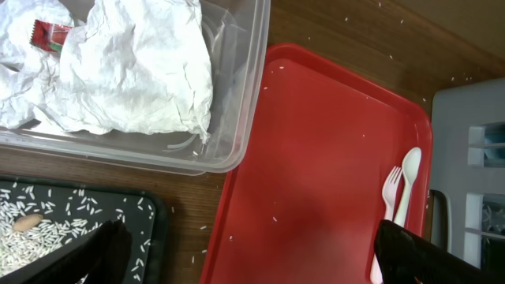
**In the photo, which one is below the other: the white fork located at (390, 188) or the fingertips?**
the fingertips

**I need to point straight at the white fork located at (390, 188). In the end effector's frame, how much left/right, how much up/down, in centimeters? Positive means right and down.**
[19.0, 14.0]

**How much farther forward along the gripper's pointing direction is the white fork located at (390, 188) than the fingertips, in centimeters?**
21.9

